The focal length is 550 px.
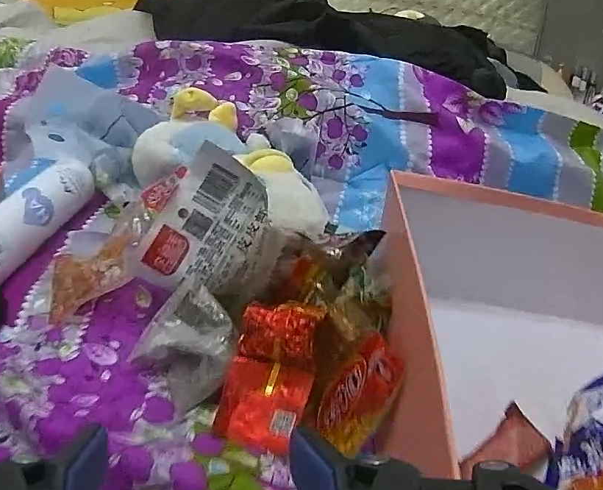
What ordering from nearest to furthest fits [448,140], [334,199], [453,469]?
[453,469], [334,199], [448,140]

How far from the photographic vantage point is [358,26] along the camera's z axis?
0.882m

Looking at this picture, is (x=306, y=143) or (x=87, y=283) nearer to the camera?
(x=87, y=283)

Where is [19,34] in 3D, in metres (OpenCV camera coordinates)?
(-0.561, -0.459, 0.970)

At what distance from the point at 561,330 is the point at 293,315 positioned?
307mm

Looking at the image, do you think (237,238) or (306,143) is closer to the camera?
(237,238)

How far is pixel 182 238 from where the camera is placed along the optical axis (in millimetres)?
395

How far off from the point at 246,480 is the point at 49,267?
11.63 inches

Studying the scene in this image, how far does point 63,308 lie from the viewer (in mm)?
409

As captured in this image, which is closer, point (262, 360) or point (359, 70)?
point (262, 360)

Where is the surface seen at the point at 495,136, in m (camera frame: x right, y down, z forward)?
(0.276, -0.155, 0.727)

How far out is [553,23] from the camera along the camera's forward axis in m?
1.850

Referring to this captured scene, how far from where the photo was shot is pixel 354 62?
2.531ft

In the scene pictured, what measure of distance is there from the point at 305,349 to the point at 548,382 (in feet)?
0.768

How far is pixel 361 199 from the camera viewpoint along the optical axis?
61.2 cm

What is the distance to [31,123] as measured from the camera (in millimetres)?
545

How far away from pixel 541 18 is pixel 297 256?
76.04 inches

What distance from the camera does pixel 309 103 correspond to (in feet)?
2.275

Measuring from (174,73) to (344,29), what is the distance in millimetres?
324

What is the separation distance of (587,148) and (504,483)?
32.42 inches

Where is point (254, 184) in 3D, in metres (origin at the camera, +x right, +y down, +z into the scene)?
(-0.034, -0.045, 0.403)

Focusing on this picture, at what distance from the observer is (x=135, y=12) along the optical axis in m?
1.053

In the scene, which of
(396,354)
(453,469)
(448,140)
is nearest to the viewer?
(453,469)
